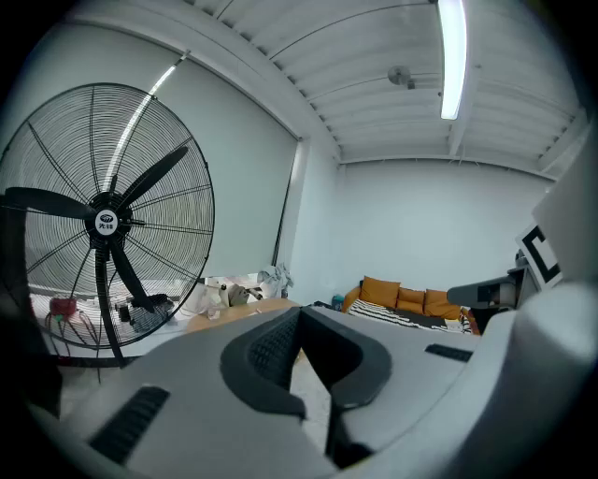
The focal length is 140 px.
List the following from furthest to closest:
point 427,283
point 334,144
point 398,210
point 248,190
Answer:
1. point 334,144
2. point 398,210
3. point 427,283
4. point 248,190

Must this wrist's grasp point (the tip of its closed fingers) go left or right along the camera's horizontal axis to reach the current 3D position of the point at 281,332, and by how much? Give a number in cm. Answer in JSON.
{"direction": "left", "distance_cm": 1.9}

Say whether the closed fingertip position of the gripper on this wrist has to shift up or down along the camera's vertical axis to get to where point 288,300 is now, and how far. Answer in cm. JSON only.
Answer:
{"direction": "down", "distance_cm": 59.2}

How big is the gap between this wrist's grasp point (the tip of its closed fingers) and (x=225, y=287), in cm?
113.2

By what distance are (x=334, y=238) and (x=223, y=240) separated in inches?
71.45

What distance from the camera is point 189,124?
79.2cm

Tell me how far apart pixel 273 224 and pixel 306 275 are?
86.5 centimetres

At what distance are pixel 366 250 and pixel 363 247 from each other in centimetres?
6.4

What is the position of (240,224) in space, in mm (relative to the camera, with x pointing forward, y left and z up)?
(1379, 597, 139)

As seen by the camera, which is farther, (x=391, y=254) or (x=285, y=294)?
(x=391, y=254)

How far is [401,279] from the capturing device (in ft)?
5.807

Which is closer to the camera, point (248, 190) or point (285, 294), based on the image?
point (248, 190)

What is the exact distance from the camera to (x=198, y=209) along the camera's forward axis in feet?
1.632

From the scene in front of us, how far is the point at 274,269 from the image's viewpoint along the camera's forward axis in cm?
158.0

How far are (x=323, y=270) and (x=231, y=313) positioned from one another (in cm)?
178.4

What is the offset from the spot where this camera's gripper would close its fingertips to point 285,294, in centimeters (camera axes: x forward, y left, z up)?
(148.4, 16.9, -60.1)

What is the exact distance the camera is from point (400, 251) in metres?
1.839

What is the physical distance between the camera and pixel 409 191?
1.839 m

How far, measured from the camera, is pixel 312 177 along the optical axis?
1.882m

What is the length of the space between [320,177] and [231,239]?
157.5 centimetres

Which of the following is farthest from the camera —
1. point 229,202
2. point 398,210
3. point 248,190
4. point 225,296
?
point 398,210

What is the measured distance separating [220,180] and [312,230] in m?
1.330

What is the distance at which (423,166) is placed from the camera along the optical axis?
172.4cm

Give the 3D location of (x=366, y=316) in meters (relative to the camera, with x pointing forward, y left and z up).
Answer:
(1.449, -0.793, -0.918)

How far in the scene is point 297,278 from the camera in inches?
73.17

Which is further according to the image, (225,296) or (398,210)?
(398,210)

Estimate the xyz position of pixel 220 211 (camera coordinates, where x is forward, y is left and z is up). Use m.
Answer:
(1.178, 0.718, 0.243)
